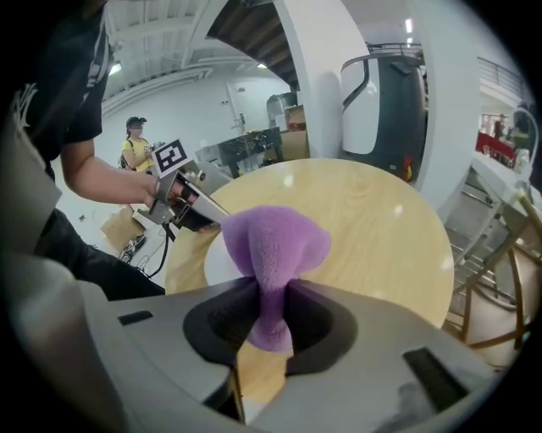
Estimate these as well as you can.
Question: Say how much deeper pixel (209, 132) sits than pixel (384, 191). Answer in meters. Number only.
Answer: 2.142

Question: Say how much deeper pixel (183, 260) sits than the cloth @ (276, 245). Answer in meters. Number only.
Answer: 0.116

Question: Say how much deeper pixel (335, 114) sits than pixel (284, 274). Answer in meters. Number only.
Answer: 0.827

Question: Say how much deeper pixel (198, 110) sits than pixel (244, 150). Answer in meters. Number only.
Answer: 1.270

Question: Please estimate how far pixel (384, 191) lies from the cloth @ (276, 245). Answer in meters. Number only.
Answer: 0.291

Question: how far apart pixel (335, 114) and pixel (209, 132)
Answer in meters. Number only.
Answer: 2.586

